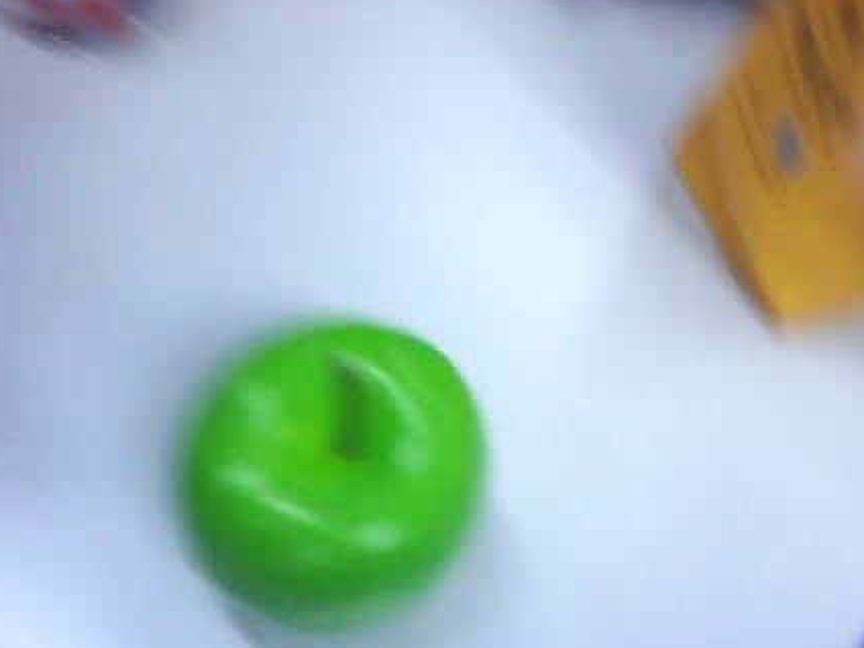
Before I do anything, I need to know how wide the apple at (337, 475) is. Roughly is fine. Answer: 8 cm
What distance separates the apple at (337, 475) from the camera? Roughly is fine. Answer: 21 cm
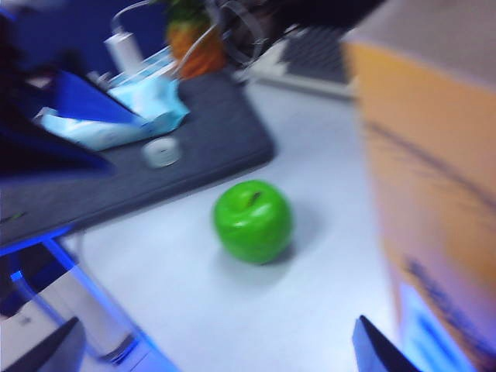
What distance separates the apple at (253, 221) from the camera? Roughly is fine. Answer: 32 cm
